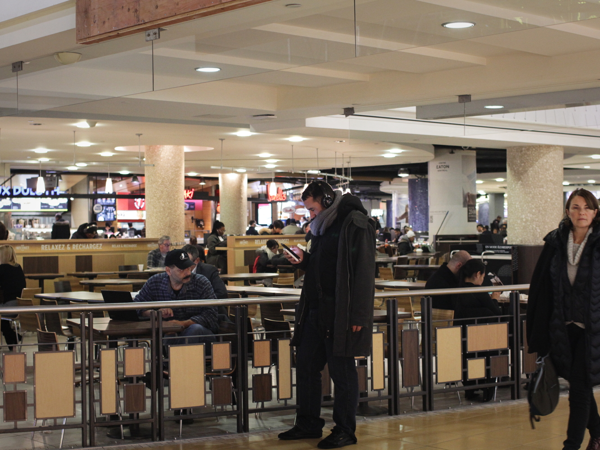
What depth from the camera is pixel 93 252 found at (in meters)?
14.2

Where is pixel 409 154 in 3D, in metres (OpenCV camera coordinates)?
(2.57, -1.66, 16.29)

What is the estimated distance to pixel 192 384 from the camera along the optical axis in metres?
4.35

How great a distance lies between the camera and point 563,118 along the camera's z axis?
892 centimetres

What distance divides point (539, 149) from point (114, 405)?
1159 cm

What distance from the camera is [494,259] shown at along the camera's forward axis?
45.6ft

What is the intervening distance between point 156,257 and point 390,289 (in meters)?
4.18

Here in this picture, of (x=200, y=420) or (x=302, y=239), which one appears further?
(x=302, y=239)

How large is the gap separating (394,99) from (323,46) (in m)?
3.80

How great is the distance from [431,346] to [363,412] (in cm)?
69

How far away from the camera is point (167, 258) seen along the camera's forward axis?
5178 mm

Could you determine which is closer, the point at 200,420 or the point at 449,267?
the point at 200,420

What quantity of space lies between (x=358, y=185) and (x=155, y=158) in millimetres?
17538

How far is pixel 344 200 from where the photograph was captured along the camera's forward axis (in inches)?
162

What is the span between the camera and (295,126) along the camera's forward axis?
10.9 m

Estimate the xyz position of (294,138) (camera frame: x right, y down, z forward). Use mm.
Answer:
(-113, -1674, 13502)

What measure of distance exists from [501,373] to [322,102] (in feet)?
15.9

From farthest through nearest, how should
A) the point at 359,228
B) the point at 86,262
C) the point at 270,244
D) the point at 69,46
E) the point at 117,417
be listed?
the point at 86,262, the point at 270,244, the point at 69,46, the point at 117,417, the point at 359,228

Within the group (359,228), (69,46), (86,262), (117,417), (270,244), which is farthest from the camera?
(86,262)

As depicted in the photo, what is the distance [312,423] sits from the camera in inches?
167

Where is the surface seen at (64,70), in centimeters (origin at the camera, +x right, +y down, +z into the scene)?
(-215, -141, 639)

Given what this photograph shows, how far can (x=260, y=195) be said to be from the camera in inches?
1244
